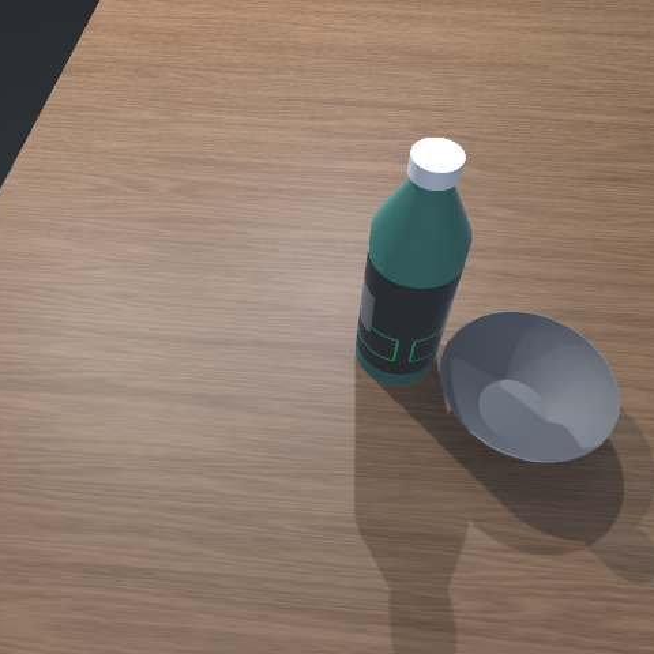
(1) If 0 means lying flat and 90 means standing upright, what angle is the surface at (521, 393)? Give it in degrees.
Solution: 0
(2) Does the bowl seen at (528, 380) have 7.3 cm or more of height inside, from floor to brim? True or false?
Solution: False.
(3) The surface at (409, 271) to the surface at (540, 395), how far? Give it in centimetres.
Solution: 17.1
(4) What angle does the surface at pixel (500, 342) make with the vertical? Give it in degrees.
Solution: 42
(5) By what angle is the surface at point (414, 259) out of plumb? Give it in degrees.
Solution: 25
